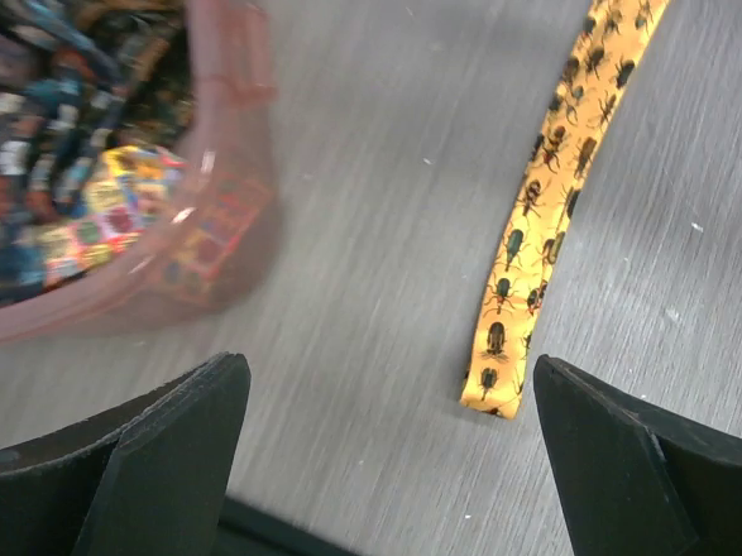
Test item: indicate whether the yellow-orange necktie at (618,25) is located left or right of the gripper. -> Right
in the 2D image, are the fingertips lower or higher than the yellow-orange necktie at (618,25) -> Lower
